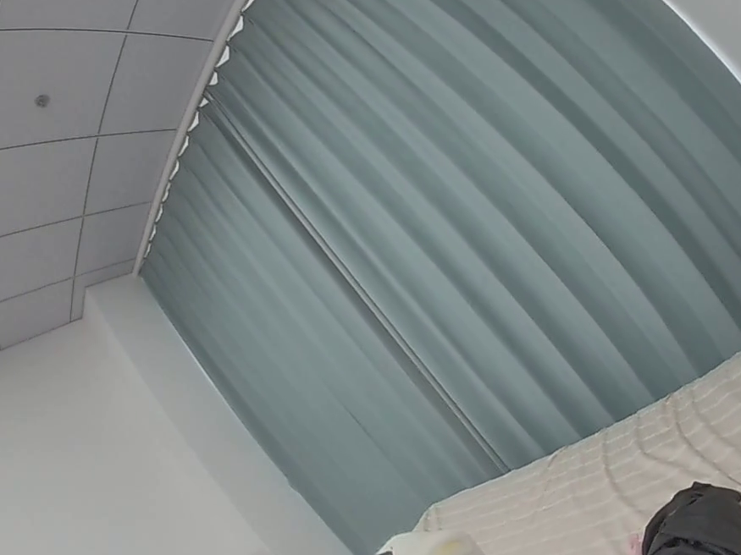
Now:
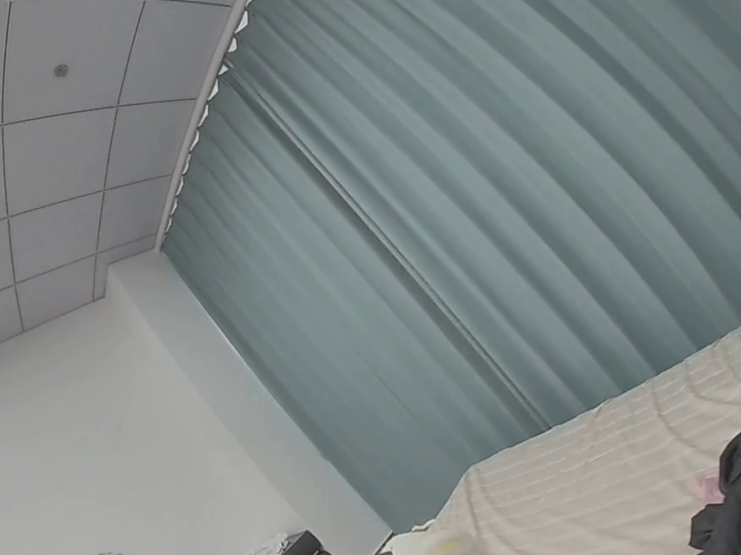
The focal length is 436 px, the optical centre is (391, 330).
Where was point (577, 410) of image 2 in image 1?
[534, 455]
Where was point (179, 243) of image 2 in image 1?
[157, 269]
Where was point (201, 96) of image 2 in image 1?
[181, 127]
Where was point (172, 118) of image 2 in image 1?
[152, 147]
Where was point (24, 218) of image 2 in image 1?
[3, 241]
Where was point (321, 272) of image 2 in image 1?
[292, 307]
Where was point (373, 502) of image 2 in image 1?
[341, 532]
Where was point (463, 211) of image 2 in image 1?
[428, 256]
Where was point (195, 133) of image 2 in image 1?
[174, 162]
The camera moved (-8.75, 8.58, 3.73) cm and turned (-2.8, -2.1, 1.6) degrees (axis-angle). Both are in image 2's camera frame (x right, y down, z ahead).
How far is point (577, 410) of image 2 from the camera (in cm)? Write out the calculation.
In image 1: (534, 455)
Lens distortion: too large to triangulate
Estimated depth ≈ 185.5 cm
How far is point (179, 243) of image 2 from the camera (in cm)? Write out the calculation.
In image 1: (157, 269)
Lens distortion: too large to triangulate
Estimated depth ≈ 309.5 cm
